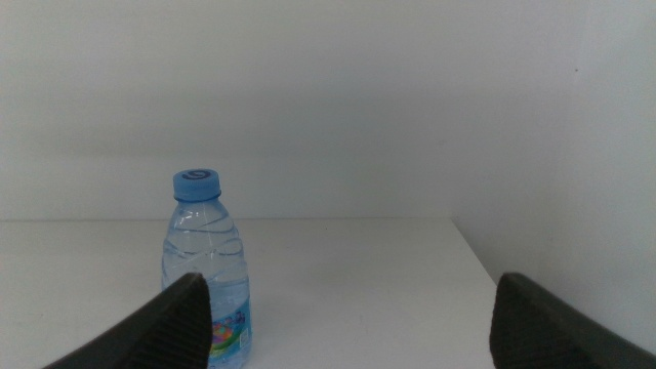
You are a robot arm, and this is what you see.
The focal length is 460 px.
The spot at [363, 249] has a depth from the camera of 57.0 centimetres.
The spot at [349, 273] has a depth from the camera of 51.6 centimetres.
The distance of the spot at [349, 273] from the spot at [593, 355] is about 44.4 centimetres.
